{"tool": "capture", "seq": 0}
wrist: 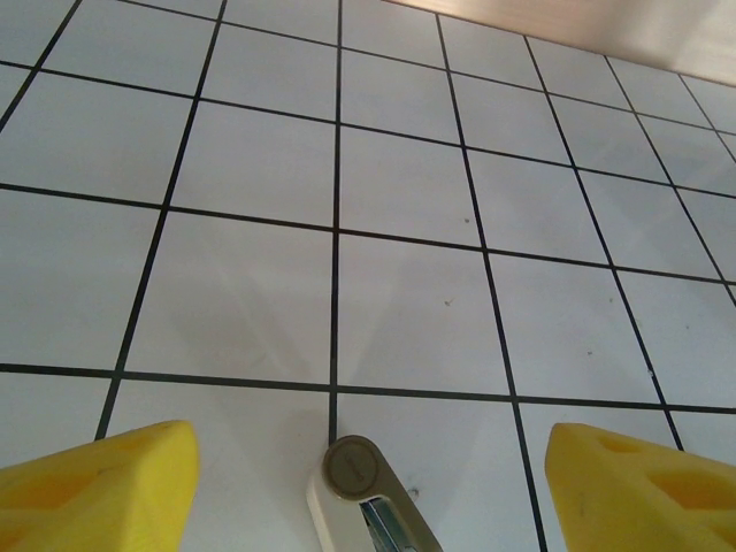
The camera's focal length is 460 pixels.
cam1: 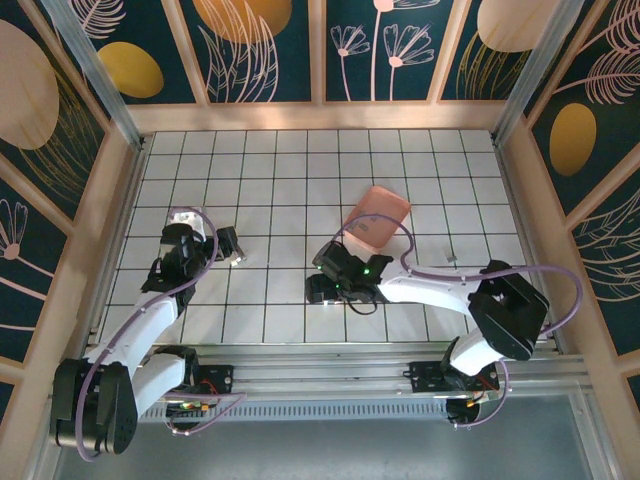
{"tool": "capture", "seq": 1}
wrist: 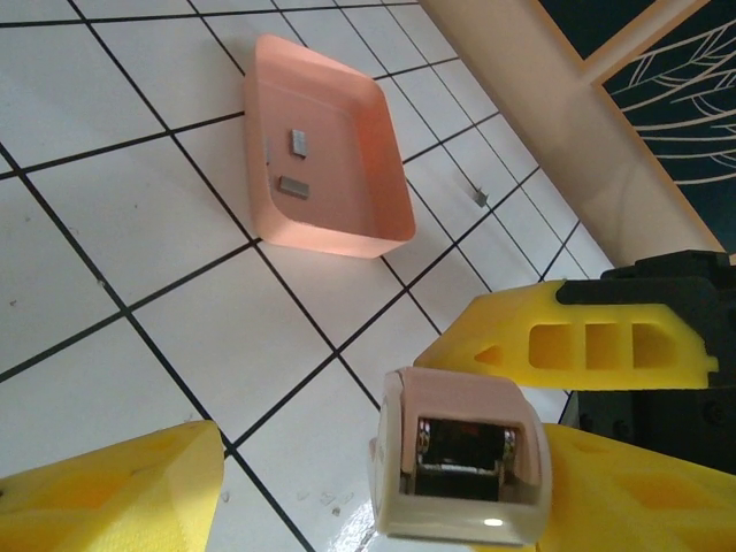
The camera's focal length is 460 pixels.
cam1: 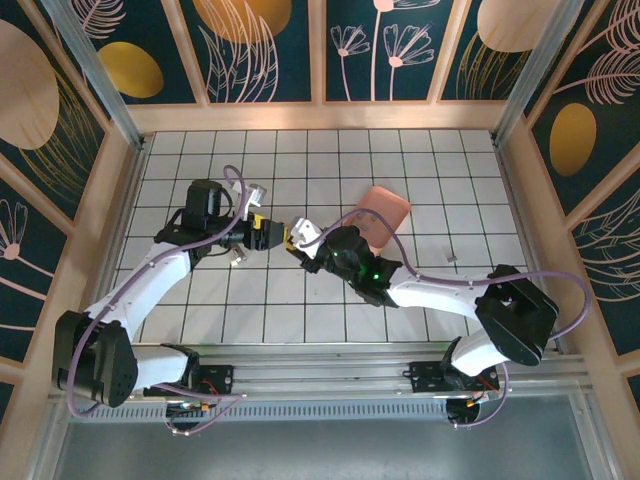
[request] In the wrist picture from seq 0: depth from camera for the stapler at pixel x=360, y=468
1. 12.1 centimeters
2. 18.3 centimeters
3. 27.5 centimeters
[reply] 2
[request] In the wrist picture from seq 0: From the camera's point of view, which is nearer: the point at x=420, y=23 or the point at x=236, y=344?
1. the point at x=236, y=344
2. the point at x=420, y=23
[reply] 1
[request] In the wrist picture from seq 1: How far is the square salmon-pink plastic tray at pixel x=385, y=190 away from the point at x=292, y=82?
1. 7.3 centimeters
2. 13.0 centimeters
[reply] 2
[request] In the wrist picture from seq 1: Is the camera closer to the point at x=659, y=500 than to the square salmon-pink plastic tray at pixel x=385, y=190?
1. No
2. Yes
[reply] 2
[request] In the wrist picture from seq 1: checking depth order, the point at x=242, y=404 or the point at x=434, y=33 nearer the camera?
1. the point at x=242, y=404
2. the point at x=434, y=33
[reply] 1
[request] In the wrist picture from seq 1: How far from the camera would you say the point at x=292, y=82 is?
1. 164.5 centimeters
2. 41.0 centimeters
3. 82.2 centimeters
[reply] 2
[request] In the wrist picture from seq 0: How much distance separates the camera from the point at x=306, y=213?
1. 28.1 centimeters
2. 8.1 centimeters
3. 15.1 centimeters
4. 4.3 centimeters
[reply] 1
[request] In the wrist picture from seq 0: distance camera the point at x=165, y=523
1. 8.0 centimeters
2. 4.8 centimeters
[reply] 1
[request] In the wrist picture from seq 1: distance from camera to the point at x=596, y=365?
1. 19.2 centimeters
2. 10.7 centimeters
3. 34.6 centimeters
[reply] 2
